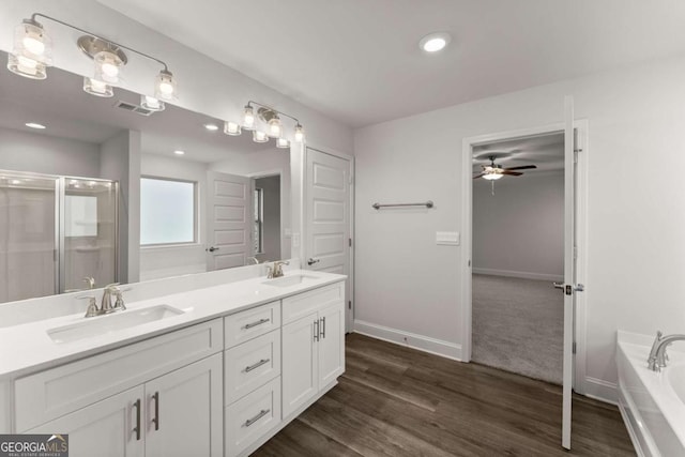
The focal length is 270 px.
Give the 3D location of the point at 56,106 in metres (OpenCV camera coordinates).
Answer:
(-1.41, -0.60, 1.35)

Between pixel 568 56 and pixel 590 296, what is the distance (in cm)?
176

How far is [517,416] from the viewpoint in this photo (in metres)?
1.89

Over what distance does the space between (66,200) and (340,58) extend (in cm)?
183

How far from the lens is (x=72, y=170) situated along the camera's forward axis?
139 cm

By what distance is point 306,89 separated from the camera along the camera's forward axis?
7.87 feet

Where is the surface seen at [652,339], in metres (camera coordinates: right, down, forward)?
(2.14, 0.77, 1.90)

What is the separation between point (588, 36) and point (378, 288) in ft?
8.72

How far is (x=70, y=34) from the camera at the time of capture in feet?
4.46

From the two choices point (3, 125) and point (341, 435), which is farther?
point (341, 435)

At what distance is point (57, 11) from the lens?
4.34 ft

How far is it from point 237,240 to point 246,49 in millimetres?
1359

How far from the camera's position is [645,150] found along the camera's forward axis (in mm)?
1933

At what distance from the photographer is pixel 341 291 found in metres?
2.31

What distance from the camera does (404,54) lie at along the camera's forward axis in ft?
6.15

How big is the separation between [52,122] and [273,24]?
125 centimetres

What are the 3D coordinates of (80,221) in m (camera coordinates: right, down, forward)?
(-1.37, -0.04, 1.43)

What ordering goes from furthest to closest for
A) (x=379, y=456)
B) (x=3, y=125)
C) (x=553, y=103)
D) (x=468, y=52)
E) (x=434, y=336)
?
1. (x=434, y=336)
2. (x=553, y=103)
3. (x=468, y=52)
4. (x=379, y=456)
5. (x=3, y=125)

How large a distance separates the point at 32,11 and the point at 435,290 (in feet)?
10.8

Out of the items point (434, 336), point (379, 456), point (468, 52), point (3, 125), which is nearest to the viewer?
point (3, 125)

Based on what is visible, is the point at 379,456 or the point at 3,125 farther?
the point at 379,456

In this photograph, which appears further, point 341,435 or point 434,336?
point 434,336

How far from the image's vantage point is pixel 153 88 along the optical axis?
1.63 m
